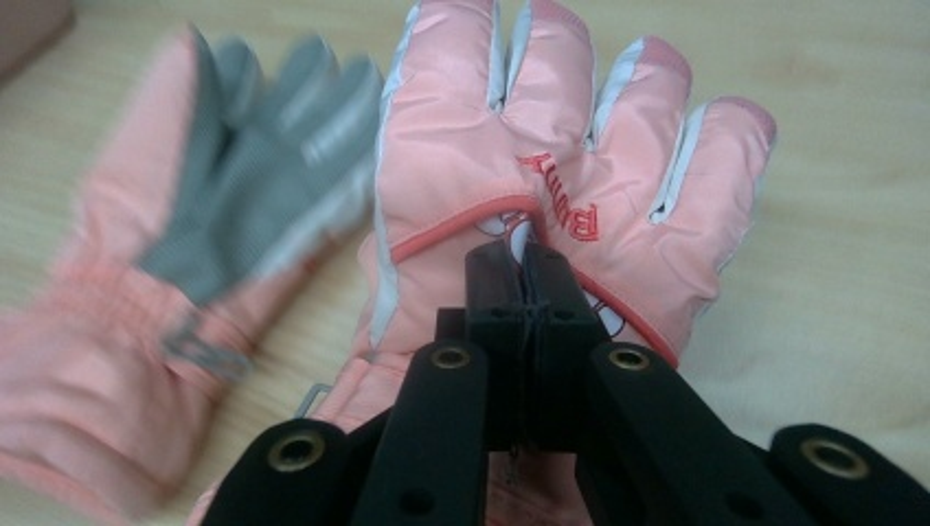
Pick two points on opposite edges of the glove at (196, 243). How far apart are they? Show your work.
Actual size ~ 20.9 cm
Opposite edges: (48, 493), (319, 39)
Size in the image = sqrt((319 - 48)**2 + (493 - 39)**2) = 529 px
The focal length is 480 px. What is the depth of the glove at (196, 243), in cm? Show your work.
Depth = focal length * actual size / size in the image = 480 * 20.9 / 529 = 19.0 cm
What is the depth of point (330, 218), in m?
0.19
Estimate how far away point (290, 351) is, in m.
0.18
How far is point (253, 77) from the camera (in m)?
0.24
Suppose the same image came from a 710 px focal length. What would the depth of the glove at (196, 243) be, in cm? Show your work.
Depth = focal length * actual size / size in the image = 710 * 20.9 / 529 = 28.1 cm
